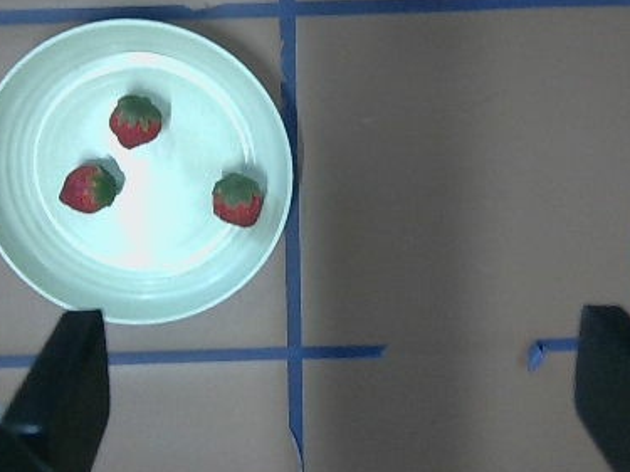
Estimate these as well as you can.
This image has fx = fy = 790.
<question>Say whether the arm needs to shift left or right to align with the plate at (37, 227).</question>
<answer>Left.</answer>
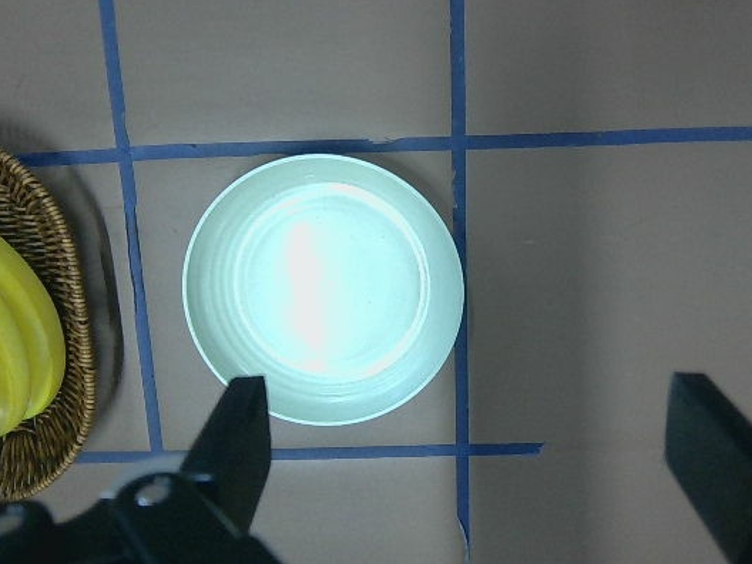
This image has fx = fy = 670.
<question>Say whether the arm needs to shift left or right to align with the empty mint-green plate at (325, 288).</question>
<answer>Left.</answer>
